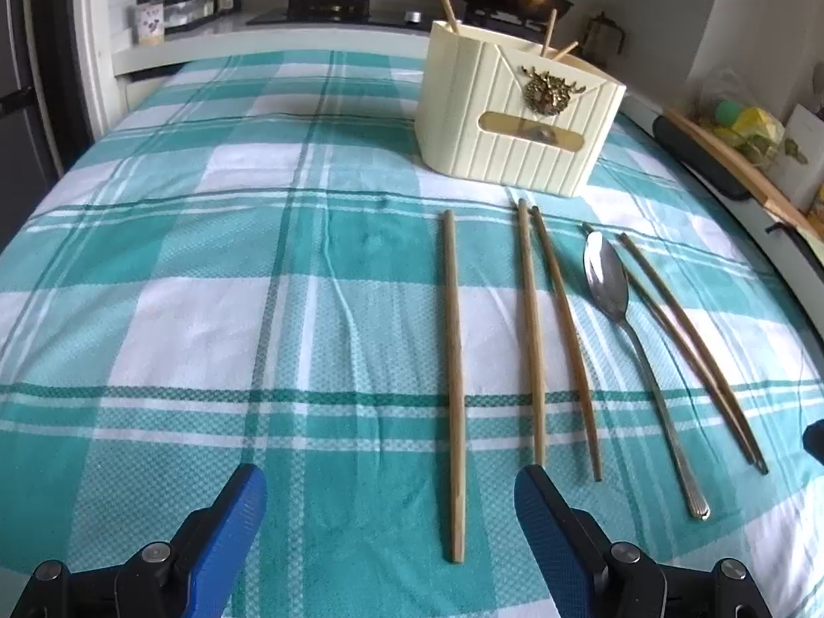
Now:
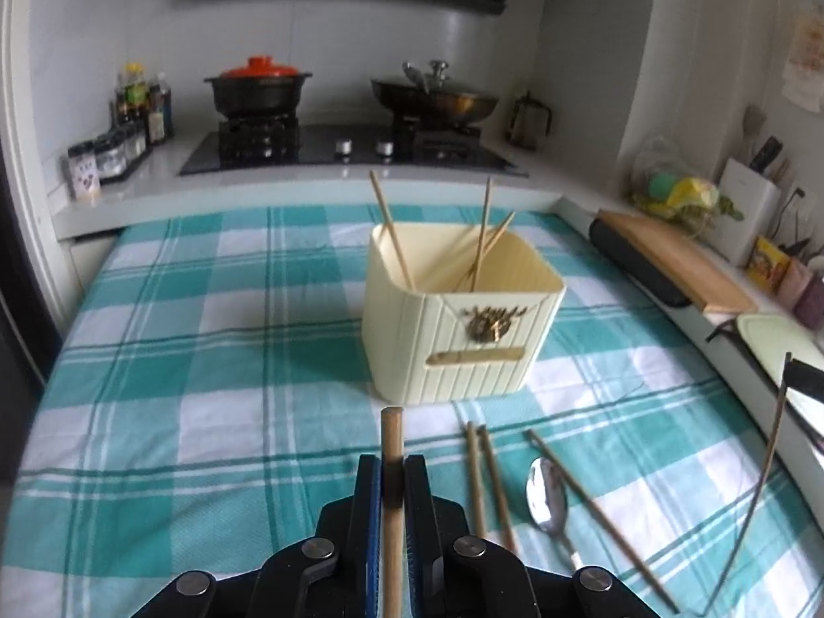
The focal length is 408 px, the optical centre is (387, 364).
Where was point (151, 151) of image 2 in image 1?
[217, 17]
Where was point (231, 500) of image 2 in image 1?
[242, 216]
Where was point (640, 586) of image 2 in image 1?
[710, 411]
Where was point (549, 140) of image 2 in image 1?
[620, 59]
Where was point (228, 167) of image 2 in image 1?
[294, 21]
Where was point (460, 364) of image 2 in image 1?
[514, 135]
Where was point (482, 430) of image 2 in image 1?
[534, 210]
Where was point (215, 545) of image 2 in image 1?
[209, 252]
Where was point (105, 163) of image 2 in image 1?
[172, 15]
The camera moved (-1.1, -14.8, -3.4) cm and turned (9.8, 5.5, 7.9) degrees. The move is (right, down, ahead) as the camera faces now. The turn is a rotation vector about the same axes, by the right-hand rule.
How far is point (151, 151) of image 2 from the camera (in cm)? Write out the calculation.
In image 1: (217, 17)
Lens distortion: too large to triangulate
Estimated depth ≈ 80.8 cm
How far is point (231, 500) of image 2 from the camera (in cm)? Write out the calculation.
In image 1: (242, 216)
Lens distortion: too large to triangulate
Estimated depth ≈ 28.8 cm
